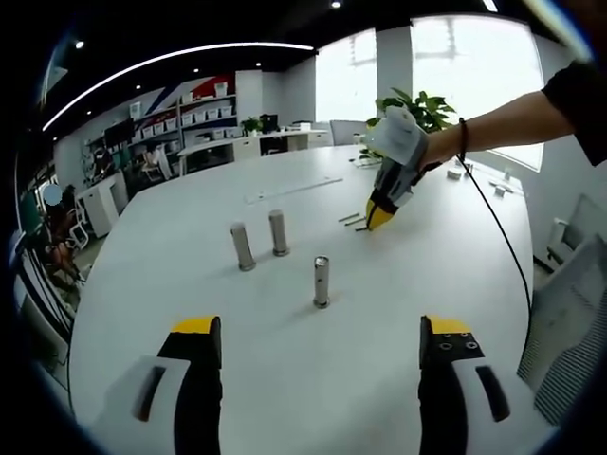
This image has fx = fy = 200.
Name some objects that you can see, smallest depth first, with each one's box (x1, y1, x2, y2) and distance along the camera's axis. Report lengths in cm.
- metal cylinder: [314, 256, 329, 308]; 18.1 cm
- white desk: [70, 146, 533, 455]; 20.0 cm
- metal cylinder: [230, 223, 256, 271]; 25.9 cm
- metal cylinder: [268, 209, 289, 257]; 26.2 cm
- green potted plant: [359, 87, 455, 160]; 62.7 cm
- gray mesh chair: [330, 120, 367, 146]; 162.0 cm
- white desk: [177, 130, 331, 176]; 261.1 cm
- white cabinet: [232, 137, 261, 162]; 262.9 cm
- green potted plant: [241, 117, 263, 136]; 295.1 cm
- white storage bin: [181, 114, 193, 126]; 362.9 cm
- white storage bin: [214, 82, 228, 98]; 374.9 cm
- white storage bin: [194, 111, 206, 123]; 376.3 cm
- white storage bin: [220, 105, 232, 118]; 410.4 cm

